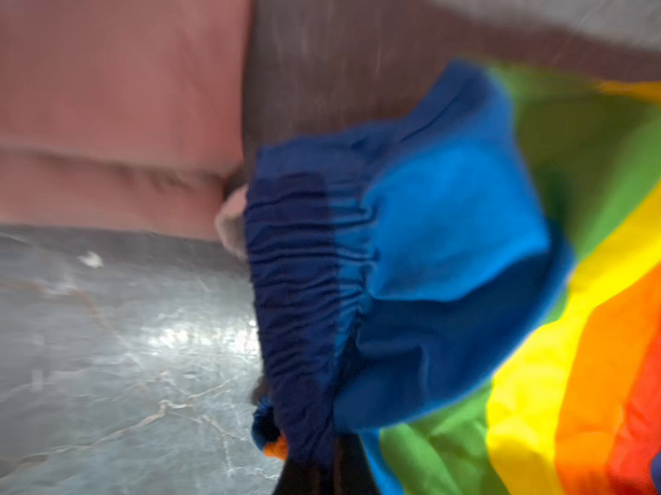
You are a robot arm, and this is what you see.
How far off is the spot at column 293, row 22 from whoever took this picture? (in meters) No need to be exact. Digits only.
0.11
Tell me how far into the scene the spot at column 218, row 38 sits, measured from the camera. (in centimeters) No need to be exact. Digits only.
9
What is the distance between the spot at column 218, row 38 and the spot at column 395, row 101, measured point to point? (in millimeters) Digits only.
73
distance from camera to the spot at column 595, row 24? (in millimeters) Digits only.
137
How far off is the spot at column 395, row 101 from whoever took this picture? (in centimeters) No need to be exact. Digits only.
12
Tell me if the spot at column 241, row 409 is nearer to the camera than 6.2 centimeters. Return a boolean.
False
